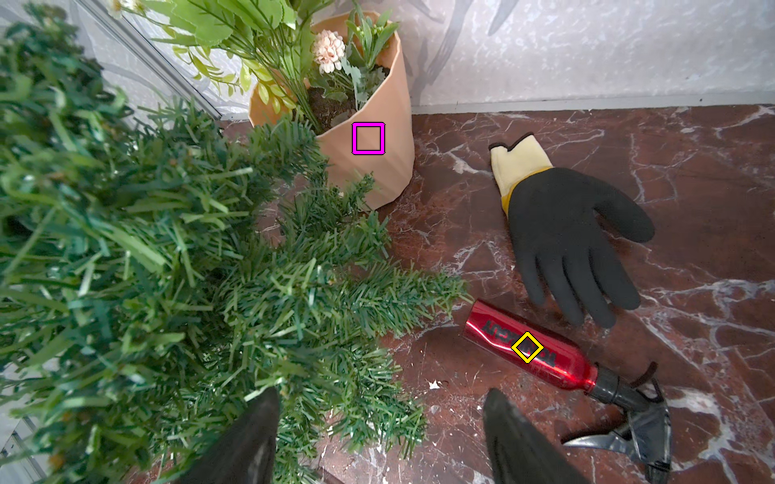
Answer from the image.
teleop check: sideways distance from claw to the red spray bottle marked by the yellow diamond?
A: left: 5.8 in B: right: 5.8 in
B
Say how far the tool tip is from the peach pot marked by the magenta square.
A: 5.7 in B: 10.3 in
B
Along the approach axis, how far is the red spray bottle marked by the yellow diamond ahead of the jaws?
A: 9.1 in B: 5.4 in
B
